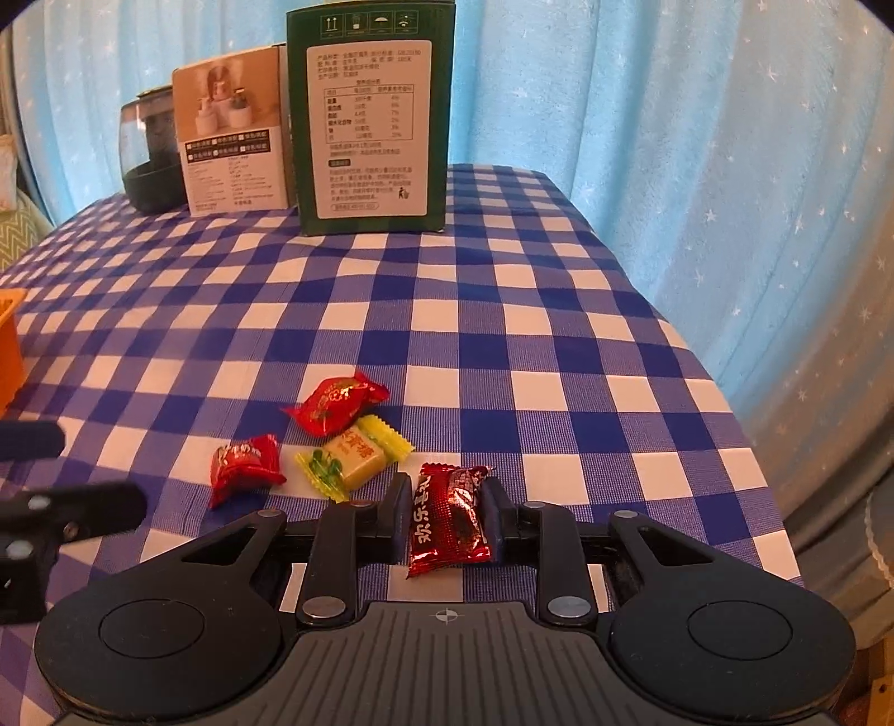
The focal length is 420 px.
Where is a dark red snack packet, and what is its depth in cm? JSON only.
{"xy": [445, 528], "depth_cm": 13.1}
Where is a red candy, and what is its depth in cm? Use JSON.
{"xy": [243, 464], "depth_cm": 15.4}
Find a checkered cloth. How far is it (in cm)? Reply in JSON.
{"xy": [169, 336], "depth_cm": 23.3}
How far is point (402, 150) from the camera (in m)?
0.289
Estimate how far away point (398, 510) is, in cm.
10.1
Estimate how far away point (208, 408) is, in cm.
19.5
